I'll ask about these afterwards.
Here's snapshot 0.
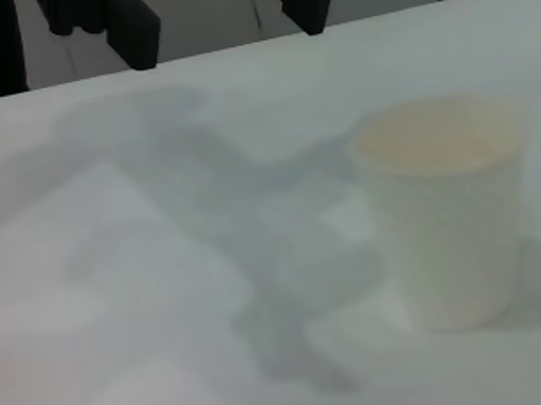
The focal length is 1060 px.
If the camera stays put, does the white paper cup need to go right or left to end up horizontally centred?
Left
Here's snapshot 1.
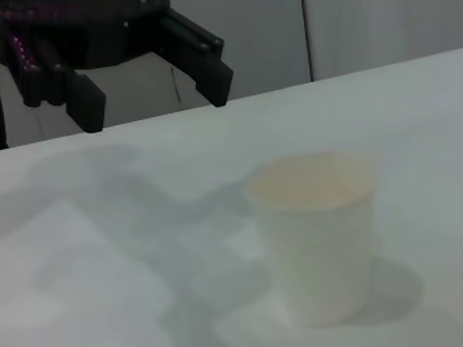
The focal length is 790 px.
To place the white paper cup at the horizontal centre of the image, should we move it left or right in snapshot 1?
Left
